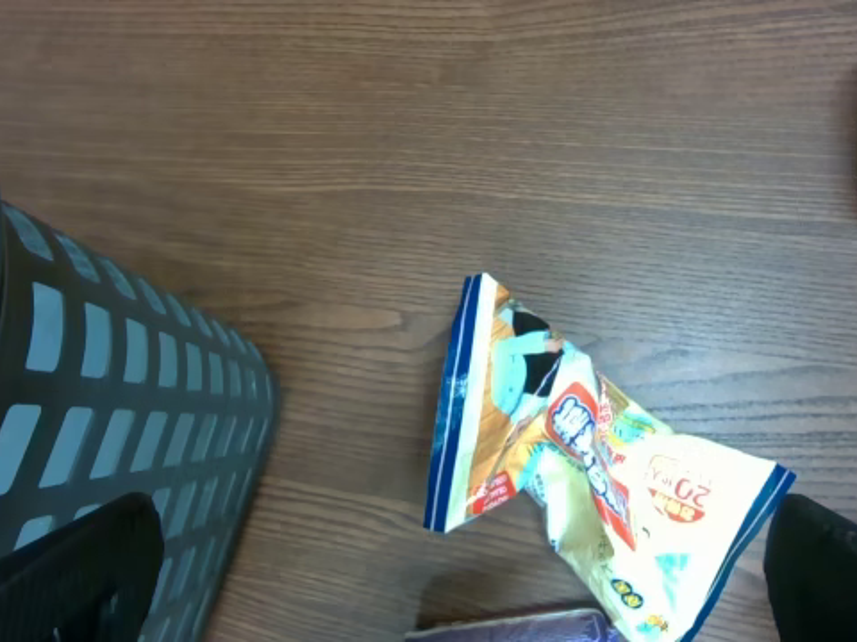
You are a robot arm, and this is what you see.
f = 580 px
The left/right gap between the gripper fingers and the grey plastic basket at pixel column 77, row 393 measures twelve centimetres to the left.
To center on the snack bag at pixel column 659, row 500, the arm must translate right.
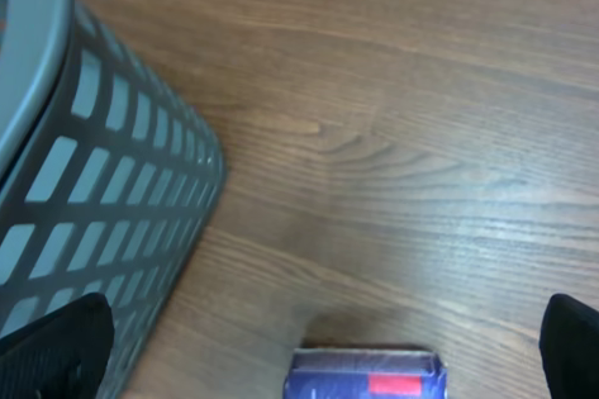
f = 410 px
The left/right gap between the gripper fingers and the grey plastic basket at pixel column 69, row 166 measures ten centimetres to the left.
